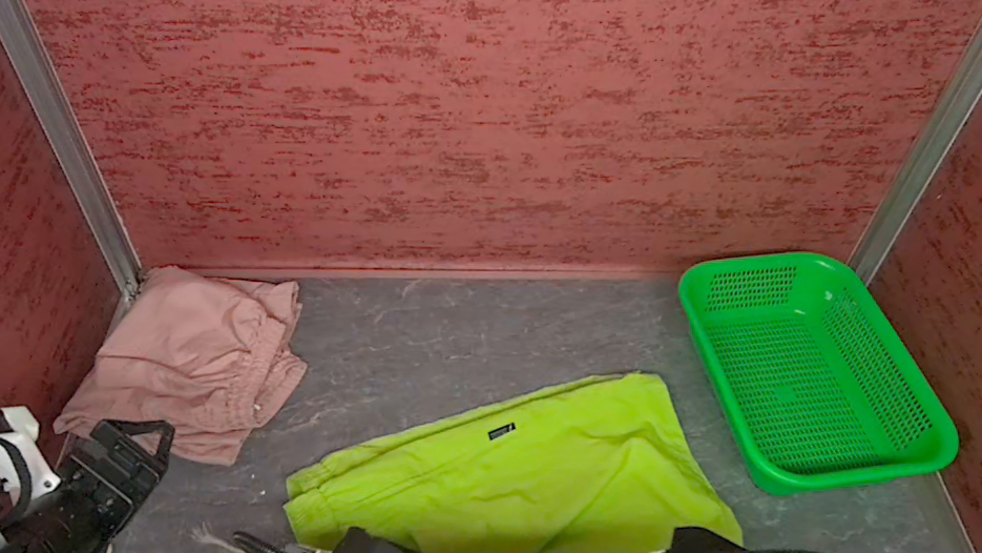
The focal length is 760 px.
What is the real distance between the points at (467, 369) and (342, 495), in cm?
28.0
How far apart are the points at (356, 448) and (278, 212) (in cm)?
40.4
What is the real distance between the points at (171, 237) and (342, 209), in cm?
28.8
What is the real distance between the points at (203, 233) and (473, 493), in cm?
61.1
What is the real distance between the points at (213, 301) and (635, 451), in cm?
64.1
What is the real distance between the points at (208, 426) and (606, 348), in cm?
58.2
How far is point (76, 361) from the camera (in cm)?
110.7
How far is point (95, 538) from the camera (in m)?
0.587
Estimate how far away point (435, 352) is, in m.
1.137
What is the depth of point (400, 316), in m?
1.182
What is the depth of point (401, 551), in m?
0.675
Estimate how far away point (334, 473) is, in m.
0.970
